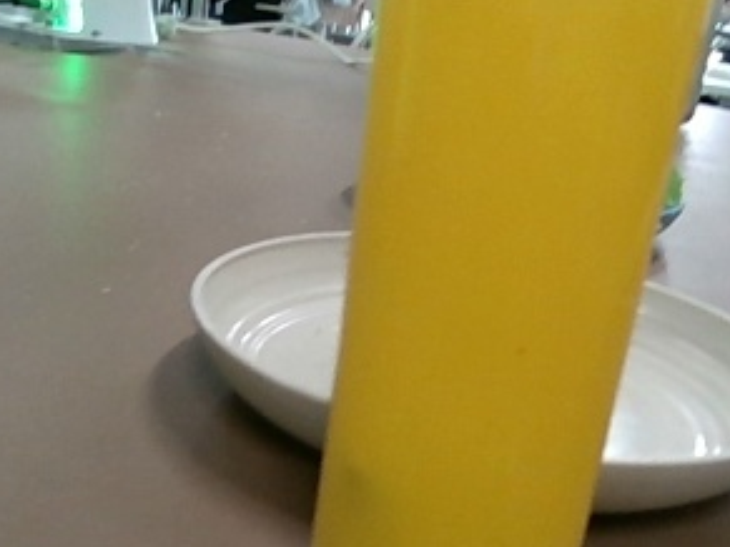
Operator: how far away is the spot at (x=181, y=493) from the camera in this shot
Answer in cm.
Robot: The camera is 23 centimeters from the spot at (x=181, y=493).
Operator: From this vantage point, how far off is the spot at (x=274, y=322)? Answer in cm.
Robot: Somewhere near 33 centimeters.
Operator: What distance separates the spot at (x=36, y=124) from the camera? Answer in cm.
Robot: I'd estimate 66 centimeters.
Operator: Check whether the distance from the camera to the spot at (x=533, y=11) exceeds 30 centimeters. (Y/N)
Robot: N
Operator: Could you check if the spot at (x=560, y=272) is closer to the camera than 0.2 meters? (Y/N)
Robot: Y
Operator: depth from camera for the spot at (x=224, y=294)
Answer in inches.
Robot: Estimated at 13 inches.
